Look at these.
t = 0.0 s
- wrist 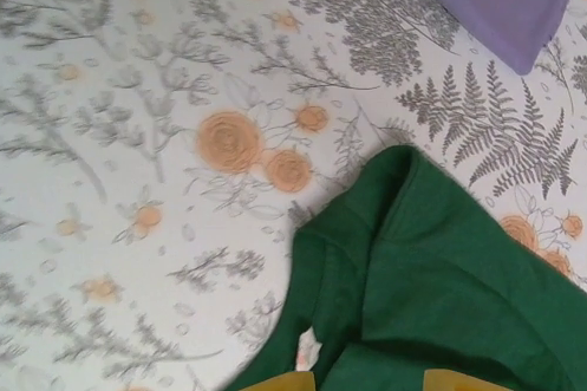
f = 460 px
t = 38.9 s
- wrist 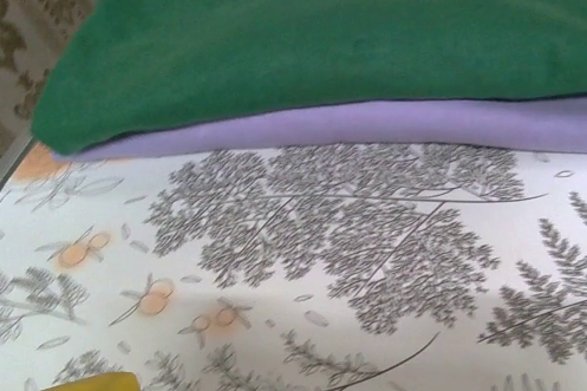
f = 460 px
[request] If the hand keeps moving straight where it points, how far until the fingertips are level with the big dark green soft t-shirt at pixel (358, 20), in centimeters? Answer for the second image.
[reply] 12.0 cm along the approach axis.
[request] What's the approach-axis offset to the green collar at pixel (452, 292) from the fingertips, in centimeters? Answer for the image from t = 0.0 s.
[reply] Around 19.4 cm to go.
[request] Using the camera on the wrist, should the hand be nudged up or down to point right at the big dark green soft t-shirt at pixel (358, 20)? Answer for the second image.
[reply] It's up.
